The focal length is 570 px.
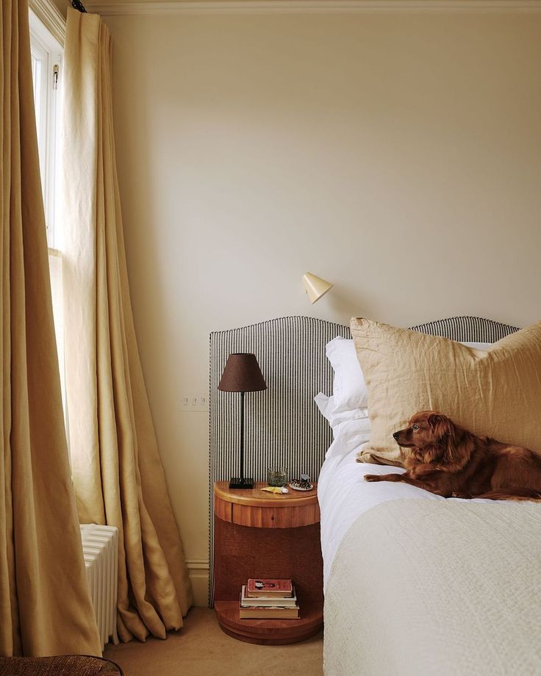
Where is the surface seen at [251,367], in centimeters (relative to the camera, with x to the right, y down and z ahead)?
(-8, 12, 242)

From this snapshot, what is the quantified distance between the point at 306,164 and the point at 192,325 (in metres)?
0.93

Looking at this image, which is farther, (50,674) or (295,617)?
(295,617)

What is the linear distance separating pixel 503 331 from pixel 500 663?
6.81 ft

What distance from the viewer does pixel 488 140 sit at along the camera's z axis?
8.73ft

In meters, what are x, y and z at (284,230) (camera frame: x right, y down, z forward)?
(0.06, -0.51, 2.66)

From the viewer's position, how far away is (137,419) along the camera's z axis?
257 centimetres

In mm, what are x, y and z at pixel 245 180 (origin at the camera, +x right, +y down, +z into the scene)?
(-116, -743, 2666)

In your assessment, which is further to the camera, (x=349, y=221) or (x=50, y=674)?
(x=349, y=221)

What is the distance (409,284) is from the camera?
266cm

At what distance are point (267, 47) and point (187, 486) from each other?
210 cm

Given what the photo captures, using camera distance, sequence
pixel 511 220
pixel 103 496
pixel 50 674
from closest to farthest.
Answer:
pixel 50 674
pixel 103 496
pixel 511 220

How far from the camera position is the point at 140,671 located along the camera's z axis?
2.09 meters

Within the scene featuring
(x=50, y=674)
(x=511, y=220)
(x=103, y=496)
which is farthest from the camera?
(x=511, y=220)

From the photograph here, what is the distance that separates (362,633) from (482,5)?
8.98 ft

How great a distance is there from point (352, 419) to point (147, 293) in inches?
45.0

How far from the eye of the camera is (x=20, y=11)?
5.43ft

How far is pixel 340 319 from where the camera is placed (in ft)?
8.71

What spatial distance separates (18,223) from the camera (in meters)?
1.56

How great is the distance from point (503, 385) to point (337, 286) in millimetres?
1016

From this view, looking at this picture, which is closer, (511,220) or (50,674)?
(50,674)

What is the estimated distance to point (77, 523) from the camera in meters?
1.66

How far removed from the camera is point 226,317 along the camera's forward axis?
267 centimetres
